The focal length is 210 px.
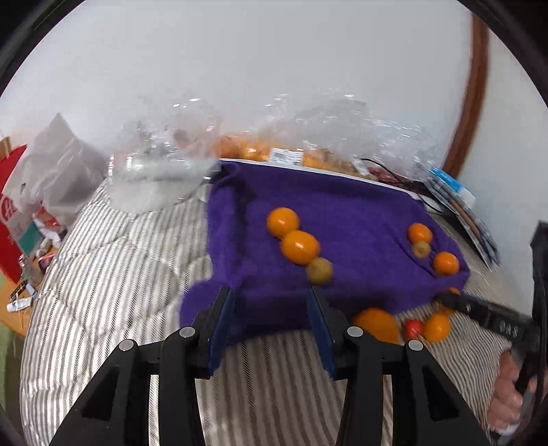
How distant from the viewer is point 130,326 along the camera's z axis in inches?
5.08

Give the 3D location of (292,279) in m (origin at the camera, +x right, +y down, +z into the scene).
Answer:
(0.020, 0.037, 0.187)

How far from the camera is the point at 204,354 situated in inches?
2.62

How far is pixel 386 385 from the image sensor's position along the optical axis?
0.402 ft

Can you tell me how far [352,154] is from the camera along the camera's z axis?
385 mm

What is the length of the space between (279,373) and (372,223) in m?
0.244

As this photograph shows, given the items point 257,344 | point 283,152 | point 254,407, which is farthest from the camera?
point 283,152

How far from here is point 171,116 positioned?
197mm

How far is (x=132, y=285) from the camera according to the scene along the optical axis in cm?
15.6

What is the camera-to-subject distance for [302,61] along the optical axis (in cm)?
31.8

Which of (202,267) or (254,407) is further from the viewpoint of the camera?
(202,267)

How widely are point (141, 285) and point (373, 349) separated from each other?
0.180 metres

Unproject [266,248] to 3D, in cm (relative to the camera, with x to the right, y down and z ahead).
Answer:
(-0.4, 1.0, 21.3)

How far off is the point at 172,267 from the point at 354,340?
0.167 m

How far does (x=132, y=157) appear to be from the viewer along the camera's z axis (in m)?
0.177

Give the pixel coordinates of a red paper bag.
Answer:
(8, 251)

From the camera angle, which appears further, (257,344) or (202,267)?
(202,267)

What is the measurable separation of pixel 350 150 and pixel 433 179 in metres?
0.221
